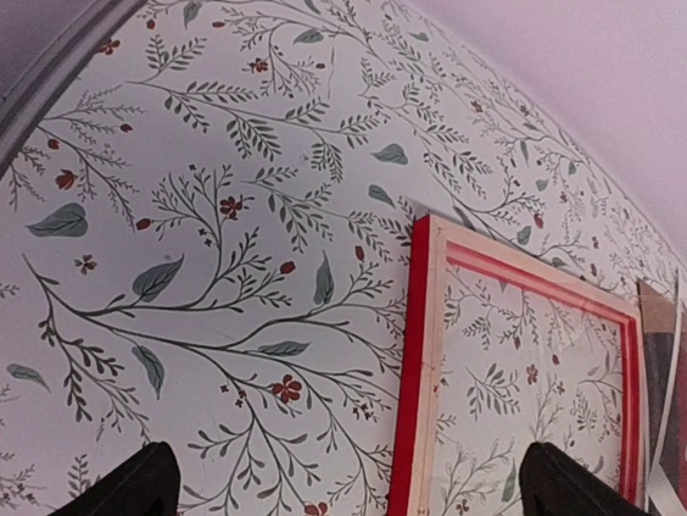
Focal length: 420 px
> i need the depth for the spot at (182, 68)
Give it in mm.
roughly 239mm
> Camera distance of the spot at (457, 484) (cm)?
roughly 25cm
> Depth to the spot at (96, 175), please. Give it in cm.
roughly 20cm
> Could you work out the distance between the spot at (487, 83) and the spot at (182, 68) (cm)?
roughly 32cm
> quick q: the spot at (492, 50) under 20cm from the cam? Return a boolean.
false
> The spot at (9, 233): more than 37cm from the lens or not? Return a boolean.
false
